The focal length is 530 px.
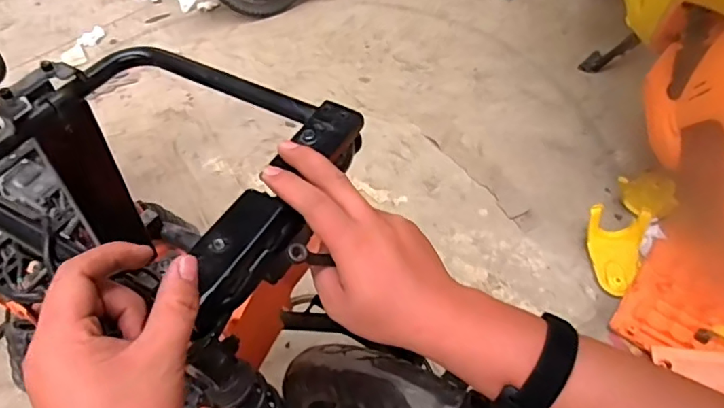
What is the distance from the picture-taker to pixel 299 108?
452 millimetres

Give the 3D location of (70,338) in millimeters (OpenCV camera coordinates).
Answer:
(-147, 68, 267)

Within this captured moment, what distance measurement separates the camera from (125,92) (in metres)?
1.638

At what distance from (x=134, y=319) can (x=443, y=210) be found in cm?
97.0

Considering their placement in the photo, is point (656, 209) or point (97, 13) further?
point (97, 13)

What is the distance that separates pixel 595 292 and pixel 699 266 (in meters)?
0.213

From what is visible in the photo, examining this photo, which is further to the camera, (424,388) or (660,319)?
(660,319)

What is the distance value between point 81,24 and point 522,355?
2.155 m

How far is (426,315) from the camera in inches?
13.79

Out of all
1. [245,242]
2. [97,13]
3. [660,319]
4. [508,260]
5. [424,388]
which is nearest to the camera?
[245,242]

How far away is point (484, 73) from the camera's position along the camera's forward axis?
62.61 inches

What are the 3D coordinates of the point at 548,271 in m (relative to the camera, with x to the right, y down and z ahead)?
(0.385, 0.139, 1.096)

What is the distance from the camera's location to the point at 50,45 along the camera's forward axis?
1890mm

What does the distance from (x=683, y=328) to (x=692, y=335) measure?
0.69 inches

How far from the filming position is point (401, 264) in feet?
1.178

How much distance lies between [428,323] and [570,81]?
54.41 inches

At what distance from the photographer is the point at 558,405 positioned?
12.96 inches

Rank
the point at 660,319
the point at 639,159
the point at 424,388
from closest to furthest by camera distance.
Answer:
the point at 424,388, the point at 660,319, the point at 639,159

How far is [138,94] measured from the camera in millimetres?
1626

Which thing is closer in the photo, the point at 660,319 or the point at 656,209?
the point at 660,319

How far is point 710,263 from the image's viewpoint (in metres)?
1.031

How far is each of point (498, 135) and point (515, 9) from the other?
28.37 inches

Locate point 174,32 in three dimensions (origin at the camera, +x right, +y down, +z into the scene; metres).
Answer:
(-0.668, -0.613, 1.898)
